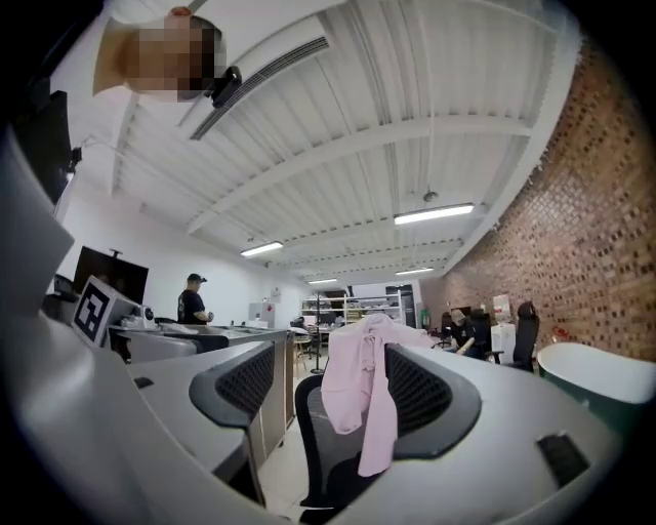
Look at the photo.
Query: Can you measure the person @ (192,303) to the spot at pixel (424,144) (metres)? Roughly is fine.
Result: 3.4
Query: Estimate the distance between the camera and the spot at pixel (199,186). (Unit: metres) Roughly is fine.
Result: 1.8
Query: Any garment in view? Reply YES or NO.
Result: YES
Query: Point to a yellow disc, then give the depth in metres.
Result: no yellow disc visible
